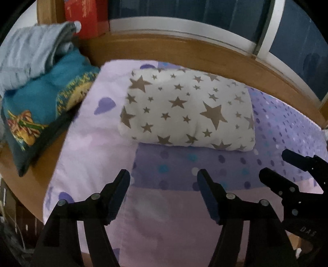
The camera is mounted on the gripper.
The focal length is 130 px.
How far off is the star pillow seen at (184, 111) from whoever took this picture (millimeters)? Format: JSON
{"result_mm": 171}
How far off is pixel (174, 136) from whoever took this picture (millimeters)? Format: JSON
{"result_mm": 169}
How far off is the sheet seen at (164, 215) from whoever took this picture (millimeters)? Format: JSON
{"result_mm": 143}
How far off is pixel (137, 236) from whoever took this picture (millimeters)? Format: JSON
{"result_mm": 126}
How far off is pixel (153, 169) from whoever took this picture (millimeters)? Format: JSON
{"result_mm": 175}
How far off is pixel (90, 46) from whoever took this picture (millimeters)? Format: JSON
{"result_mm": 252}
